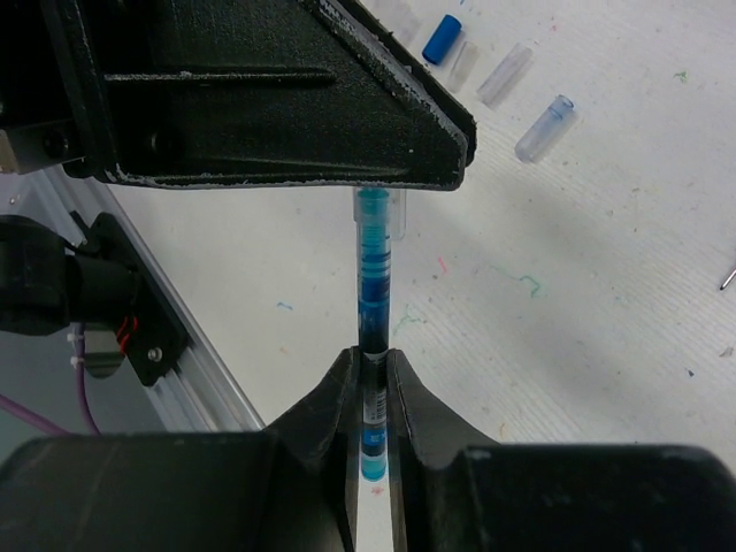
### How far from the camera would you say the surface at [69, 231] is? Tell me briefly.
Estimated at 53.6 cm.

### Which is farther from the spot the photo was taken from, the surface at [688, 438] or the surface at [222, 419]? Tell me briefly.
The surface at [222, 419], I'd say.

### Please report how much more distance separates the camera from the surface at [500, 28] than from the surface at [592, 384]. Tell me briefly.
About 4.8 cm.

### Of the surface at [626, 40] and the surface at [220, 206], which is a longer way from the camera? Answer in a sentence.
I'd go with the surface at [220, 206].

### How far is the surface at [220, 206] to the surface at [69, 231]? Tell me briefly.
24.9 cm or so.

### In the actual world, the surface at [592, 384] is how far from the surface at [688, 438]? Tell me briefly.
Approximately 5.3 cm.

